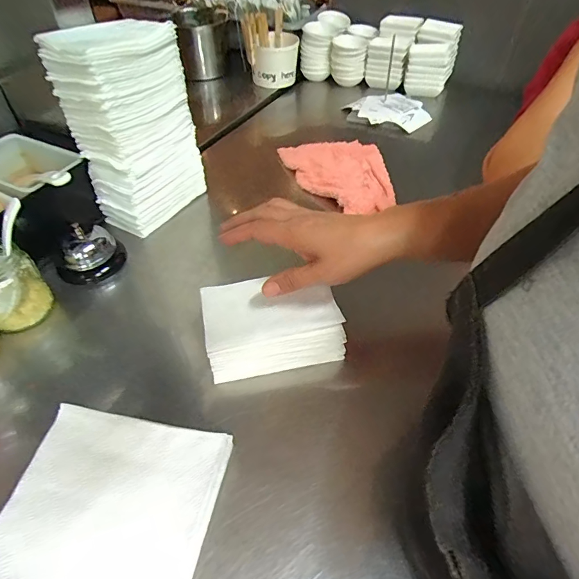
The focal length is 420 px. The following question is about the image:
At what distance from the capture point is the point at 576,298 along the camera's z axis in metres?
0.18

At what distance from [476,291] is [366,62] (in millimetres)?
786

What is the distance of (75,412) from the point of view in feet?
1.16

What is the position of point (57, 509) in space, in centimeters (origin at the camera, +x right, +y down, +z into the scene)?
(-17.4, 16.5, 30.9)

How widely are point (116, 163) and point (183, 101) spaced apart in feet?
0.41

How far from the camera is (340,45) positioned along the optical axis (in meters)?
0.84

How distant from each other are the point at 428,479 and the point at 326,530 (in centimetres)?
14.0

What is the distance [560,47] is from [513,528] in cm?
63.5

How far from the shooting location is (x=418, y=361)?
50.2 centimetres

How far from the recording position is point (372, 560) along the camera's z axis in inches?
11.75

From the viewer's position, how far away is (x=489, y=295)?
0.712 ft

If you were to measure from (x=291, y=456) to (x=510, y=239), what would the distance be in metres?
0.24

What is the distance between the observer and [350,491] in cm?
33.0

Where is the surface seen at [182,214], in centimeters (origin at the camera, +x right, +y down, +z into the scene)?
(-15.3, -10.8, 59.4)

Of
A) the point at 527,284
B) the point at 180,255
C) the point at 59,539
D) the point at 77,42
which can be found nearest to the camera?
the point at 527,284

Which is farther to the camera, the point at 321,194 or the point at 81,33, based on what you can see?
the point at 321,194

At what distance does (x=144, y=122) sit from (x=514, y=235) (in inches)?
17.01

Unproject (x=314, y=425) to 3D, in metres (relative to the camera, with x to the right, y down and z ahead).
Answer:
(0.022, 0.121, 0.368)

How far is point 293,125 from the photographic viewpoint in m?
0.92

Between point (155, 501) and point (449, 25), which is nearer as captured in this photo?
point (155, 501)

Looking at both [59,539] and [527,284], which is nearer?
[527,284]

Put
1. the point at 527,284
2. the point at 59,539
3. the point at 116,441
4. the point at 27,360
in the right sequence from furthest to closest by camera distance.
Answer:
the point at 27,360 → the point at 116,441 → the point at 59,539 → the point at 527,284

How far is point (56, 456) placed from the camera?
1.103ft
